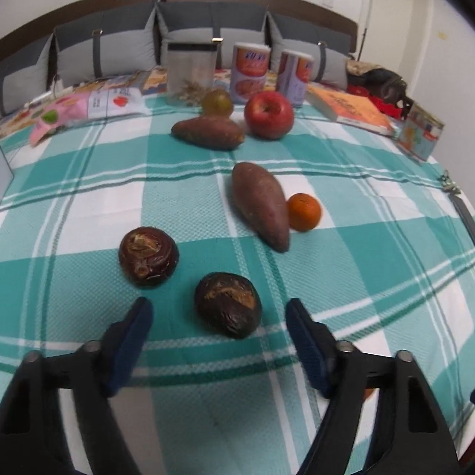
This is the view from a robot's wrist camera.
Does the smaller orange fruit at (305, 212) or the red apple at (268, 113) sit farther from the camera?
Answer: red apple
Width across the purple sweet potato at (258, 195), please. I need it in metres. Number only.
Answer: 0.036
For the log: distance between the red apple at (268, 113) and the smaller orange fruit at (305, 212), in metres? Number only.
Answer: 0.156
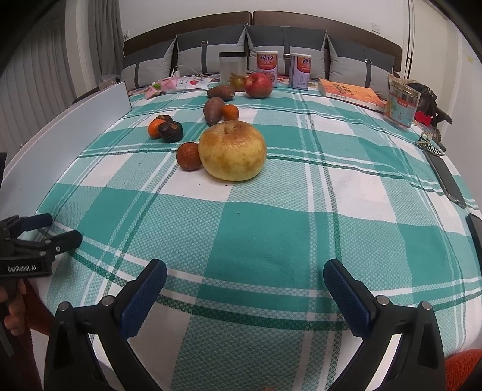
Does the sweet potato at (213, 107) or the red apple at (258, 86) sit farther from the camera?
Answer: red apple
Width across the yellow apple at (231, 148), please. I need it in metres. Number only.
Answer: 0.063
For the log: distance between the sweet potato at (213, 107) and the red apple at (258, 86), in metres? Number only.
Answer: 0.149
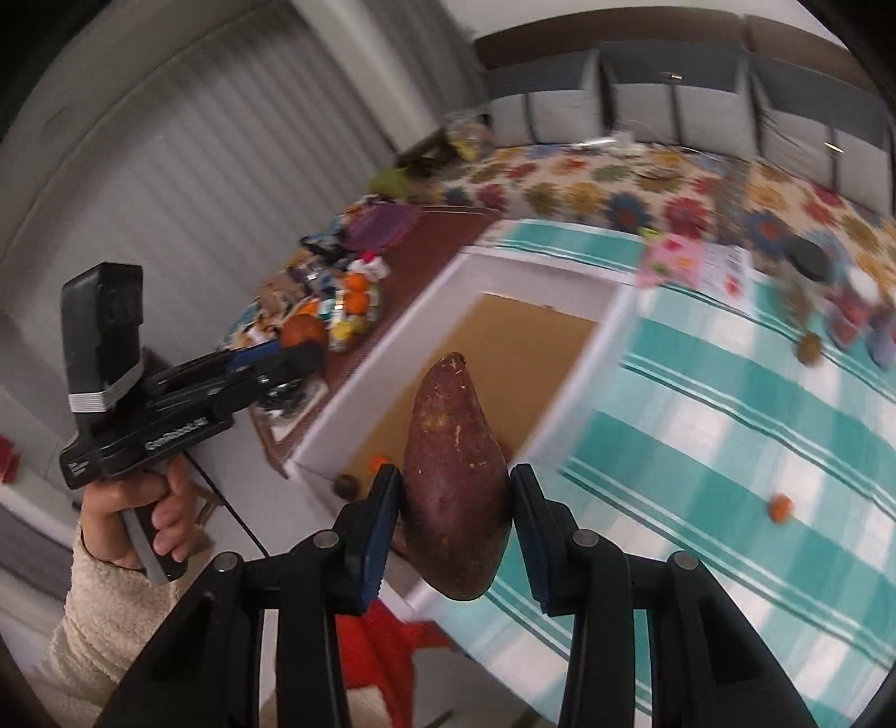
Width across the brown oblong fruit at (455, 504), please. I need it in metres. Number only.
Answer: 0.034
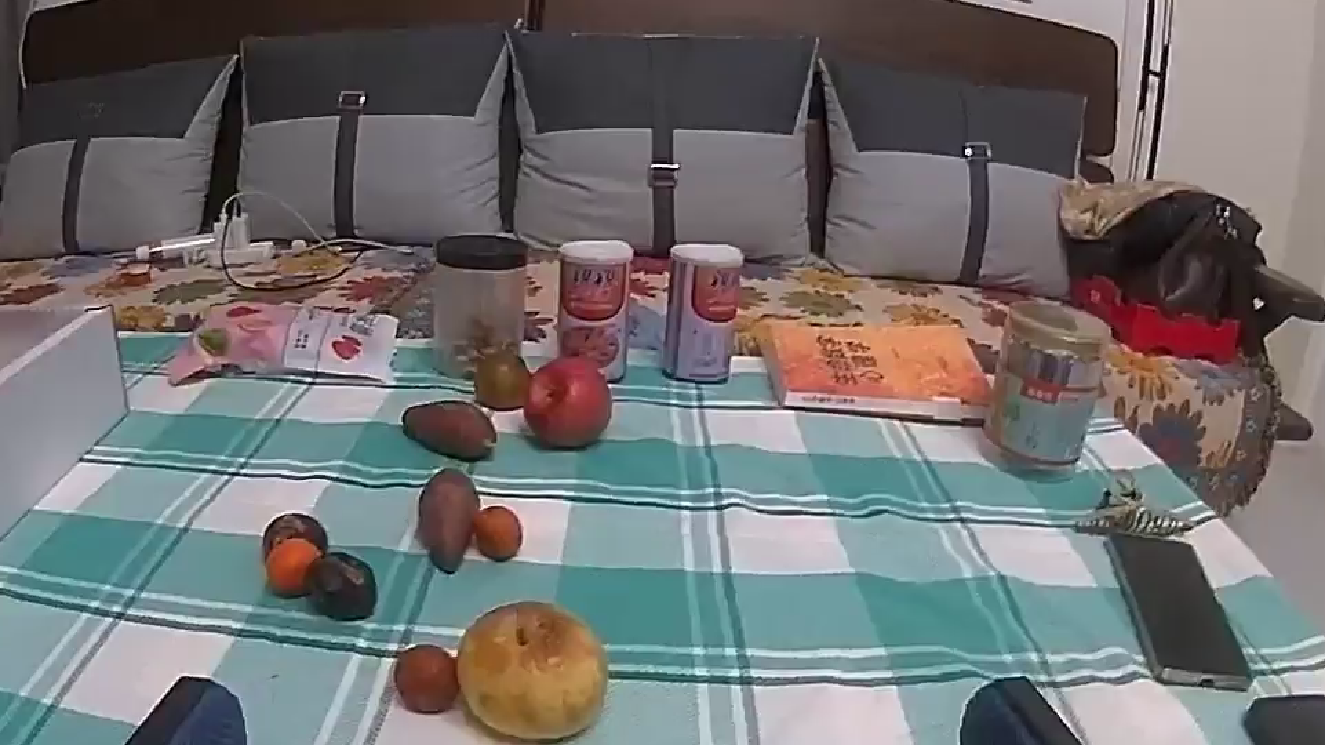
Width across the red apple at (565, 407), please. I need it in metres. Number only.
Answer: 0.064
